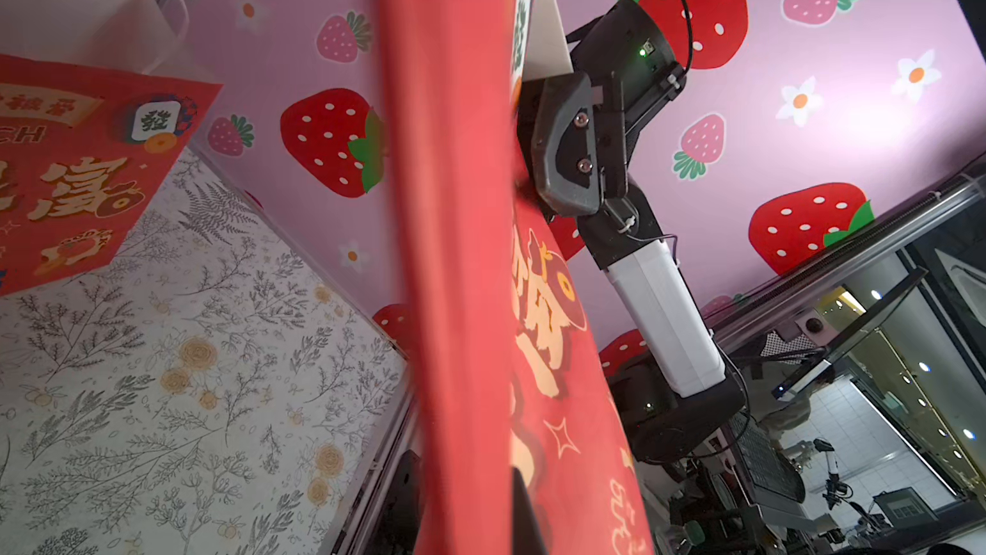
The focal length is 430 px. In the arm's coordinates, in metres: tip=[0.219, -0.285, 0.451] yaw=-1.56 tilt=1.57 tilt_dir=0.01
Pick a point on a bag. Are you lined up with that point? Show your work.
Bag: pixel (46, 138)
Going straight down, the gripper lands: below the picture
Error right in the picture ≈ -0.245 m
Error up in the picture ≈ 0.245 m
Picture right, in the arm's axes = (cos(yaw), sin(yaw)) = (cos(-1.56), sin(-1.56)) = (0.011, -1.000)
Picture up, in the arm's axes = (-sin(yaw), cos(yaw)) = (1.000, 0.011)
Move = error right * picture right + error up * picture up = -0.245 * (0.011, -1.000) + 0.245 * (1.000, 0.011) = (0.242, 0.248) m
New position = tip + move = (0.219, -0.285) + (0.242, 0.248) = (0.461, -0.037) m
Length of the move = sqrt(0.242^2 + 0.248^2) = 0.347 m
Lined up (within 0.02 m)? 0.347 >= 0.02, so no
